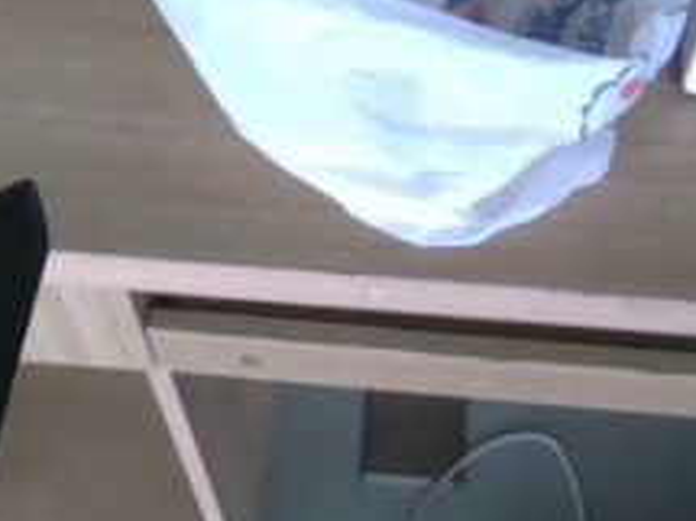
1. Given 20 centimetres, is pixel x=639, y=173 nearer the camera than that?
no
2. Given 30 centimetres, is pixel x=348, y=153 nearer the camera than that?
no
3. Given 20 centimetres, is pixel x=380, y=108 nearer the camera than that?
no
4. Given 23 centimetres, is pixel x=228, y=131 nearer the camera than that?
no
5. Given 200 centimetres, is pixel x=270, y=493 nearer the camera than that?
yes
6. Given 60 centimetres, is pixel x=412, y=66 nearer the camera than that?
yes
